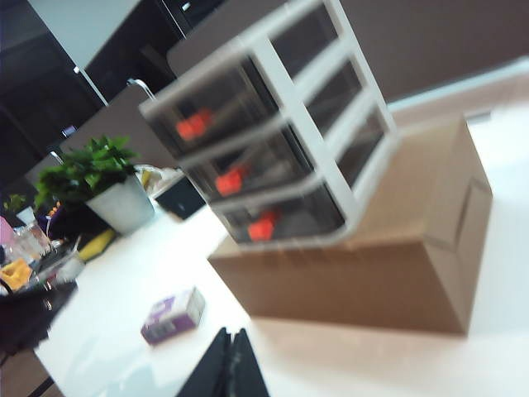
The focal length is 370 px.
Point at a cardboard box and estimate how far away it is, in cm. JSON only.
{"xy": [405, 272], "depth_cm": 27.0}
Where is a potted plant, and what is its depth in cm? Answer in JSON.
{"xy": [96, 177], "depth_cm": 95.0}
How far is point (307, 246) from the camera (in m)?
0.314
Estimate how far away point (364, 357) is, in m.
0.307
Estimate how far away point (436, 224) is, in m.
0.270
